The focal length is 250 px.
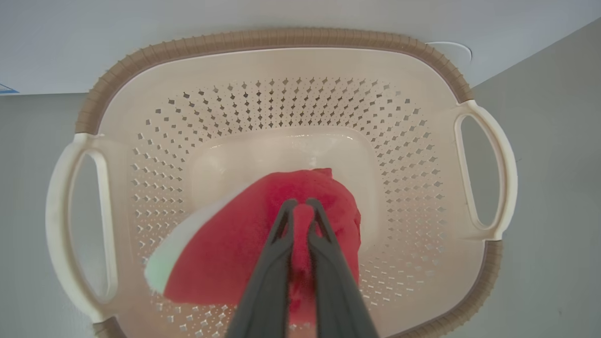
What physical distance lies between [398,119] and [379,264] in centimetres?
12.8

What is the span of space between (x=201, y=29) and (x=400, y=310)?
242mm

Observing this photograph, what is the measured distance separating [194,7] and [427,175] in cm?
21.1

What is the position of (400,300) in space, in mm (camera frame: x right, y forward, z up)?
(73, 170, -96)

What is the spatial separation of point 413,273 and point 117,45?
0.280 metres

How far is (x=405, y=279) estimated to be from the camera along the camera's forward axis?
0.182m

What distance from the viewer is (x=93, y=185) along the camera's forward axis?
0.217m

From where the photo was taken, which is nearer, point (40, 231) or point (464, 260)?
point (464, 260)

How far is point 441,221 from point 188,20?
0.768 ft

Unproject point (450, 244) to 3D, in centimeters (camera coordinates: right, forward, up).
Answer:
(11.1, 17.4, -5.6)

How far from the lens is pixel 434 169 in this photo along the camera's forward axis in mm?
192

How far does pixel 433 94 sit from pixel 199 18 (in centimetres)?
17.8

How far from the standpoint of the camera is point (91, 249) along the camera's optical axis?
0.677 ft

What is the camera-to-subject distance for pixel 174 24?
6.63 inches

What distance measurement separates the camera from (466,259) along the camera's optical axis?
0.163 meters

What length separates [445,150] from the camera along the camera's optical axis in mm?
183

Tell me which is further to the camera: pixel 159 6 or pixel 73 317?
pixel 73 317

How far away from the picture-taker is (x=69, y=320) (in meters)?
0.228

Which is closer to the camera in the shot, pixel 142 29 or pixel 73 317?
pixel 142 29

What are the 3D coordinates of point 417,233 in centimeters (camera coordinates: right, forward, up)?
(9.8, 19.9, -5.4)

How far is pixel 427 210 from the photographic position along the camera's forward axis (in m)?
0.195
